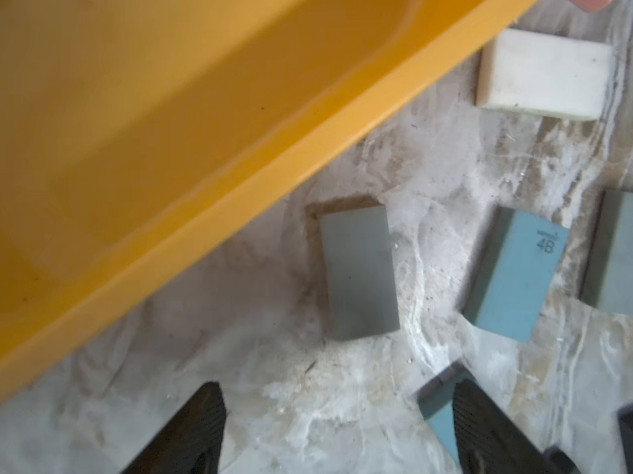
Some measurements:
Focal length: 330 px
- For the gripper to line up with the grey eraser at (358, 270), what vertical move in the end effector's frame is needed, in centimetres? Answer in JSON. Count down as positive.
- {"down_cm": -1.7}
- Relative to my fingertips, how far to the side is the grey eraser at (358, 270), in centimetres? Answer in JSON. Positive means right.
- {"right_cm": 0.7}
